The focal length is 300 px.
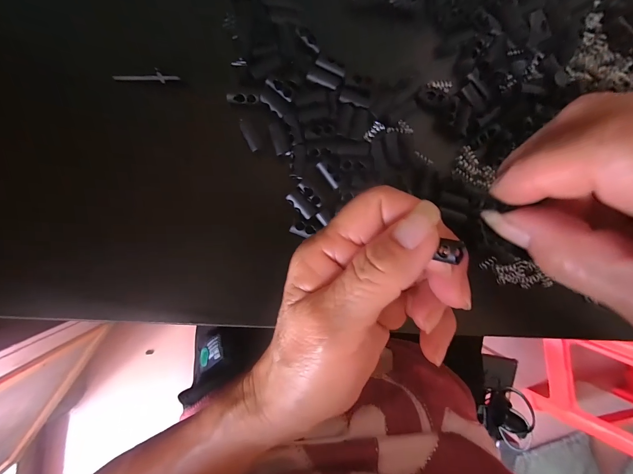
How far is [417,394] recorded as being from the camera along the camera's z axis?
0.922ft

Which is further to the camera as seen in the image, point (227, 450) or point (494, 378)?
point (494, 378)

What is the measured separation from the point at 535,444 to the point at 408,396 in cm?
112.9

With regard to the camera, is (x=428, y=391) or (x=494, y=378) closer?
(x=428, y=391)

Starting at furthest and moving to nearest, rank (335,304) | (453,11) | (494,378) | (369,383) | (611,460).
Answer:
(611,460)
(494,378)
(369,383)
(453,11)
(335,304)

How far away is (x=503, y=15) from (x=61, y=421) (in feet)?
4.134

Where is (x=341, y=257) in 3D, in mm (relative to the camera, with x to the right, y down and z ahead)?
(11, 9, 126)

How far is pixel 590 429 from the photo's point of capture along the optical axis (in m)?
0.843

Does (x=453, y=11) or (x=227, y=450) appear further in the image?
(x=453, y=11)

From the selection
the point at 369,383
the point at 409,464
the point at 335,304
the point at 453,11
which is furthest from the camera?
the point at 369,383

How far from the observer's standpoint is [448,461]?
230mm

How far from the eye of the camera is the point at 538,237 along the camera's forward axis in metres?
0.114

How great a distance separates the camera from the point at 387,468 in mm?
233

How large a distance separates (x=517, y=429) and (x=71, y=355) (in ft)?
3.106

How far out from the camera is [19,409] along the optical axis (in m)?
0.581

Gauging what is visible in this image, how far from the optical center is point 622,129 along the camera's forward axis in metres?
0.079

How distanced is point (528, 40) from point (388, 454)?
1.008 ft

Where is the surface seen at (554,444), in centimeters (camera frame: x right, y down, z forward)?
(80.5, 70.0, 101.5)

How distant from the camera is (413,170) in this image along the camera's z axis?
17.9 centimetres

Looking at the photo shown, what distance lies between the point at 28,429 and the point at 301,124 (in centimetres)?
95.0

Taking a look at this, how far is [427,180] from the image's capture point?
18.2cm

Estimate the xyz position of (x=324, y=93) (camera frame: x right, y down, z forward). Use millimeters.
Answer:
(5, -83, 172)

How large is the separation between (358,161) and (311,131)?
0.106 feet
